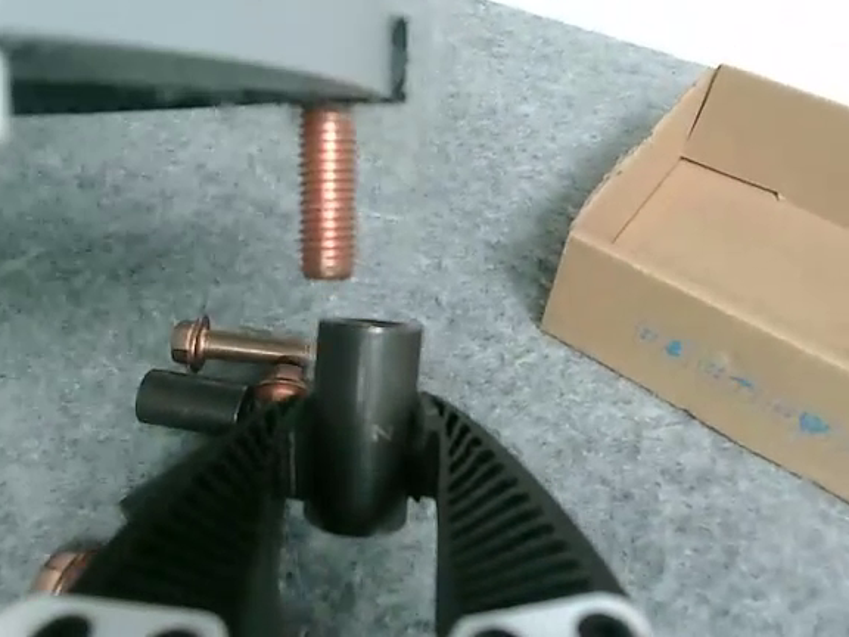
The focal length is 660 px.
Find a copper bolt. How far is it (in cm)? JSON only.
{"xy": [195, 342], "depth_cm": 22.6}
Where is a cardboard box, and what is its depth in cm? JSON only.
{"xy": [693, 238], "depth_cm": 29.8}
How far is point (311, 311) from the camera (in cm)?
25.4
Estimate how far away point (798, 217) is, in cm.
31.3
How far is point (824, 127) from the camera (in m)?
0.292
